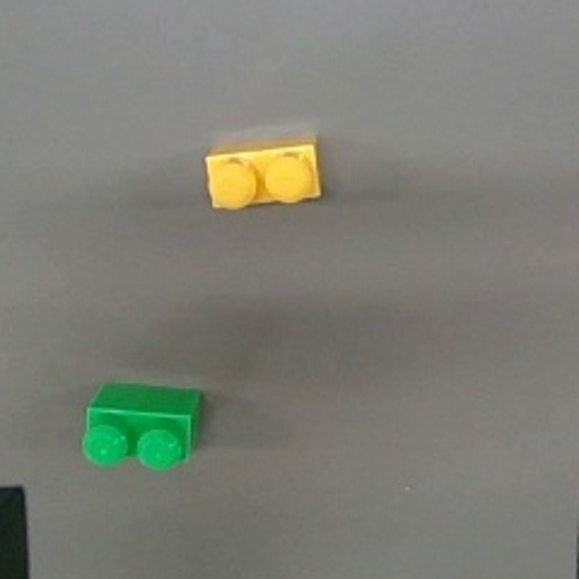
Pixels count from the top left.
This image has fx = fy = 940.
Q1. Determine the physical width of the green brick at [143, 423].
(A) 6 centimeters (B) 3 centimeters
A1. A

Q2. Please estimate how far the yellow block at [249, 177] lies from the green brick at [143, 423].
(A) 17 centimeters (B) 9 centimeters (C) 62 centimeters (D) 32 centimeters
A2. A

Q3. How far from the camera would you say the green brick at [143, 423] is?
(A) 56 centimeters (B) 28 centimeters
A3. A

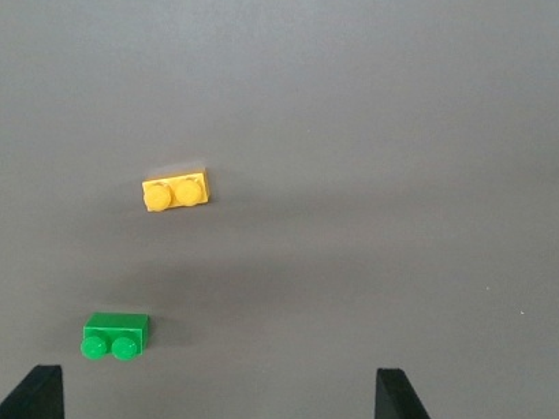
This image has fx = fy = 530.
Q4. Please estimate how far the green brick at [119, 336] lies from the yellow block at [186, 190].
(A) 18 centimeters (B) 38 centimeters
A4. A

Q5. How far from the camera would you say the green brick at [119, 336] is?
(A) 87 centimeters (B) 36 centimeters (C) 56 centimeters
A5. C

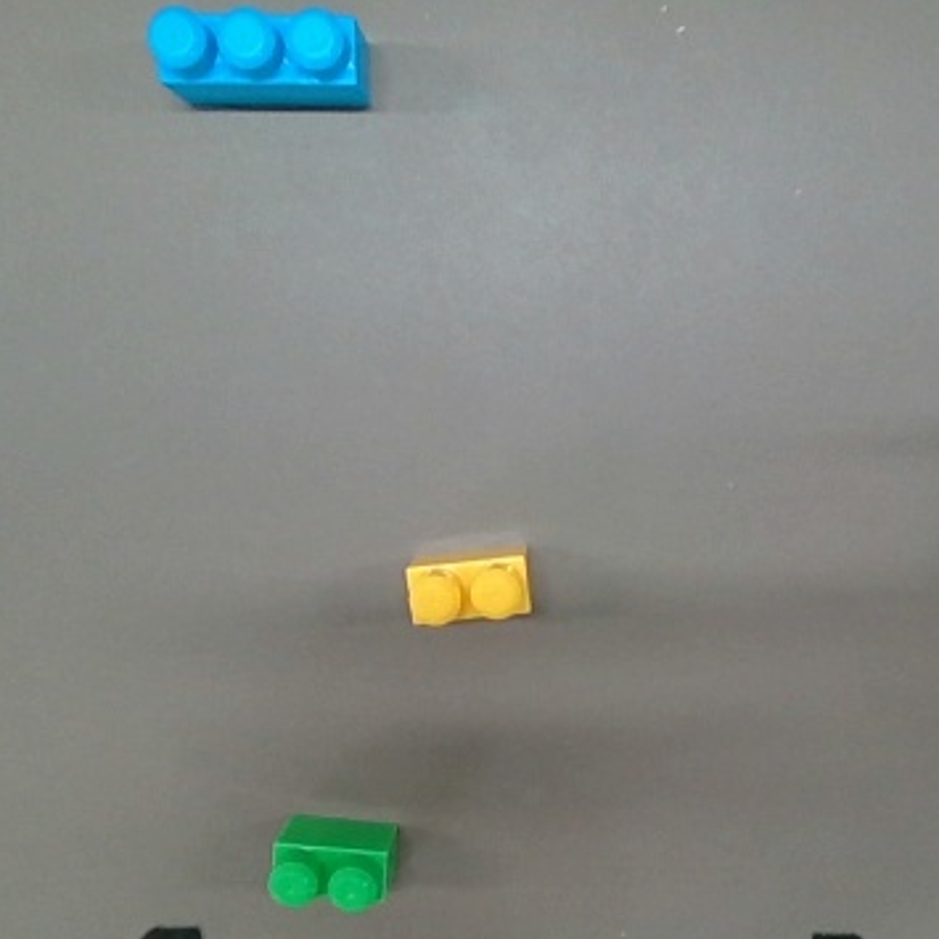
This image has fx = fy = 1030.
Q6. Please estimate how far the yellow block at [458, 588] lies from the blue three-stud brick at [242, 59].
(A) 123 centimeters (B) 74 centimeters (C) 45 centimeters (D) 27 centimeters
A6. D

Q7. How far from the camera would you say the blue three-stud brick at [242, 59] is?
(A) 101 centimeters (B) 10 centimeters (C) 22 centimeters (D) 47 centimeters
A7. D

